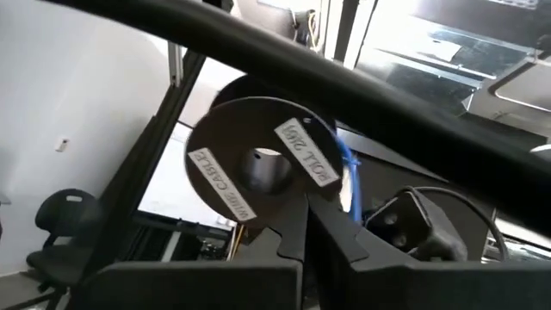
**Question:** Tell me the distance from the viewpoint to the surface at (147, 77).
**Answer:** 111.3 inches

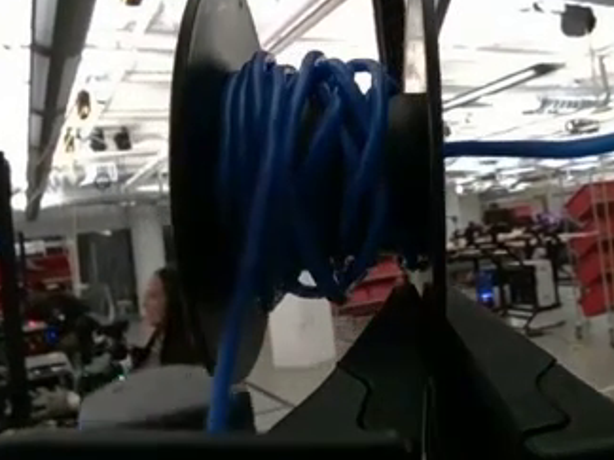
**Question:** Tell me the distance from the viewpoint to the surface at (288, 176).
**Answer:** 4.1 inches

